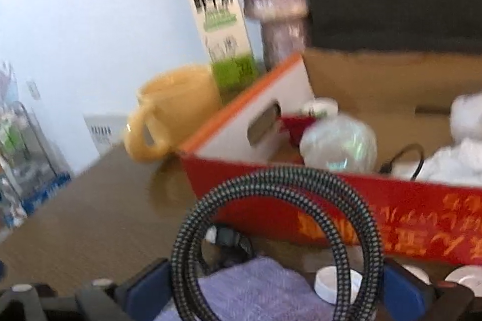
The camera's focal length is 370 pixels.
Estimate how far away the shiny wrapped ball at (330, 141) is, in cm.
28.4
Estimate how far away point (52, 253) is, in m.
0.32
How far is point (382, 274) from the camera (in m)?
0.11
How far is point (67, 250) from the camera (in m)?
0.31
